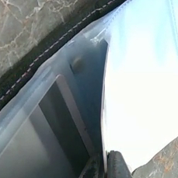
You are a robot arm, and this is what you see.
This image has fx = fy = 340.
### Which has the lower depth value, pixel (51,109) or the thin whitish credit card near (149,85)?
Pixel (51,109) is the nearer one.

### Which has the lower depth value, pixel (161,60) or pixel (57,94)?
Pixel (57,94) is the nearer one.

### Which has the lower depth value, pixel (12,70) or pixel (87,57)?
Pixel (12,70) is the nearer one.

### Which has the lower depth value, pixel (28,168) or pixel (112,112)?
Pixel (28,168) is the nearer one.

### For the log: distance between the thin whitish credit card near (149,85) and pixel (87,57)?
My estimate is 4.6 centimetres.

